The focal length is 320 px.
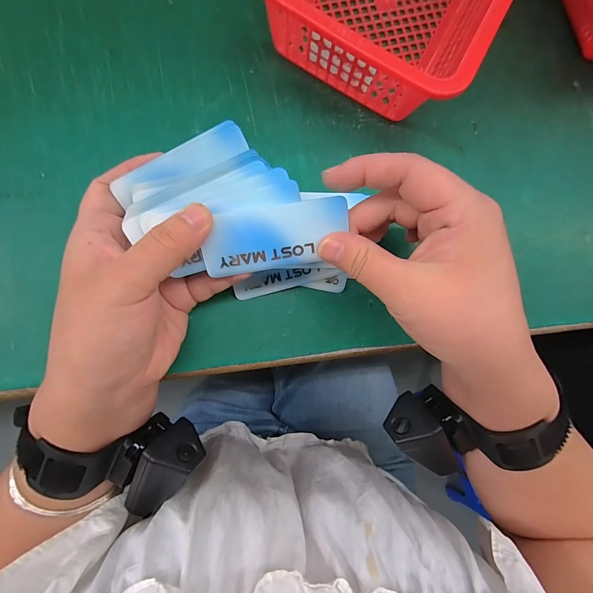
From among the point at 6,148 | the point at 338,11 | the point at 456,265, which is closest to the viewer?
the point at 456,265

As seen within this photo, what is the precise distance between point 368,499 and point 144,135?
292mm

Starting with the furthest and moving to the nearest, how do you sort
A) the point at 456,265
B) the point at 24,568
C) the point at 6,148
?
the point at 6,148 > the point at 24,568 > the point at 456,265

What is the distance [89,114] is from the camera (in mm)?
222

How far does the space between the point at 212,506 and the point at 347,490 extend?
9.0cm

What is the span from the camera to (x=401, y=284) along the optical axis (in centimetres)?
15.1

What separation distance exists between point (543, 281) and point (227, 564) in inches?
11.46

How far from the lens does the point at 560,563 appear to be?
7.57 inches

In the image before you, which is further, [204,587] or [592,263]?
[592,263]

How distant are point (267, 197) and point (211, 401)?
33.0 cm

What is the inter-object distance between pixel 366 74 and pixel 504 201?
0.147m

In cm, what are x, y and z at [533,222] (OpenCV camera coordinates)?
(19.1, -5.9, 25.6)

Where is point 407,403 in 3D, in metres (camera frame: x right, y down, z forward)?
(0.073, 0.070, 0.208)

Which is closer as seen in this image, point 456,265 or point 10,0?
point 456,265

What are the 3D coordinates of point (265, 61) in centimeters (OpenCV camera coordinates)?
(-2.4, -18.0, 24.3)

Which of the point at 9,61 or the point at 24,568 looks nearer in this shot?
the point at 24,568

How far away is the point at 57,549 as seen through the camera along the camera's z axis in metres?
0.177

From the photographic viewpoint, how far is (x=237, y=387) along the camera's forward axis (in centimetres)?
44.0

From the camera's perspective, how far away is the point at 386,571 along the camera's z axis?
0.545 feet

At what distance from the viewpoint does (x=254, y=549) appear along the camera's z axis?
170 millimetres

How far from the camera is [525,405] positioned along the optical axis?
0.165 metres

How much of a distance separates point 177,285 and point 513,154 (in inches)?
11.18

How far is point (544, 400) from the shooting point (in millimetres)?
173
